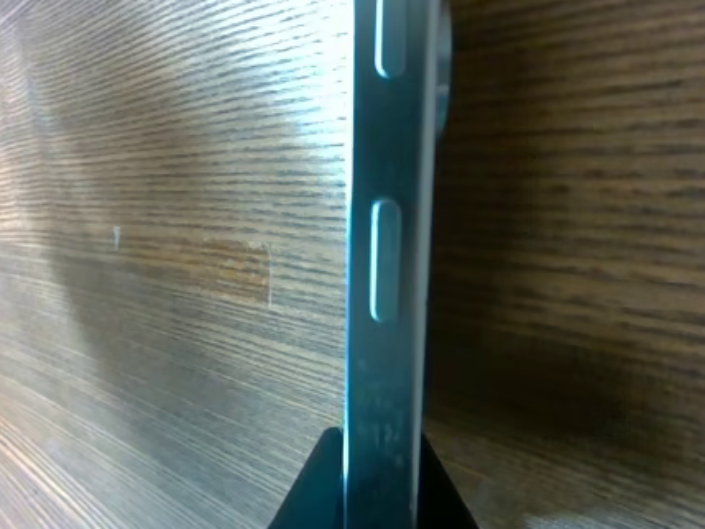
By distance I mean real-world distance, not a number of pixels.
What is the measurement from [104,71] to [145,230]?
0.058 metres

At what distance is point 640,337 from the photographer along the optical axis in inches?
3.35

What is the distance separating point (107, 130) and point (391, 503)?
0.175 metres

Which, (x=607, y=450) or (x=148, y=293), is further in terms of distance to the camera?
(x=148, y=293)

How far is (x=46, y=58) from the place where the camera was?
21.8cm

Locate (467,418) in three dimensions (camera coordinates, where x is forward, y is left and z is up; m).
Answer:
(0.111, -0.024, -0.032)

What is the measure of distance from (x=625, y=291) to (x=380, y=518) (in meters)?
0.053

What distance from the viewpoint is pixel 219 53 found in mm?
145

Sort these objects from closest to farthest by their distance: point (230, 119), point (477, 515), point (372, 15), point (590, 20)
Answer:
point (372, 15) < point (590, 20) < point (477, 515) < point (230, 119)

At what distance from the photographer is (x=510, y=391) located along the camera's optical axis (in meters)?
0.103

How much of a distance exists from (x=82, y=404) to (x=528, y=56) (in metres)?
0.246

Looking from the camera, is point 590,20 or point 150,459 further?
point 150,459

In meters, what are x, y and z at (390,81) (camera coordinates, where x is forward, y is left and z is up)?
(0.060, -0.004, 0.021)

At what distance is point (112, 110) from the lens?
189 millimetres

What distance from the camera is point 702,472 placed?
8.2cm

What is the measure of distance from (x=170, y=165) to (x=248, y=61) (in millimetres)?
49

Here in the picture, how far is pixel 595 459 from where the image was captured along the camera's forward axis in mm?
94

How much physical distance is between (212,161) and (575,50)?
0.104m

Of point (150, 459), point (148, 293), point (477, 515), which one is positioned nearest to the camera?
point (477, 515)

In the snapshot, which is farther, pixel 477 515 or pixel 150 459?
pixel 150 459

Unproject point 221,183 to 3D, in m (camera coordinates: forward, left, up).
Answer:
(0.154, 0.037, 0.023)

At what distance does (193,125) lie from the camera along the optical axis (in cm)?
15.9

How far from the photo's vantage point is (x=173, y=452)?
20.0 cm
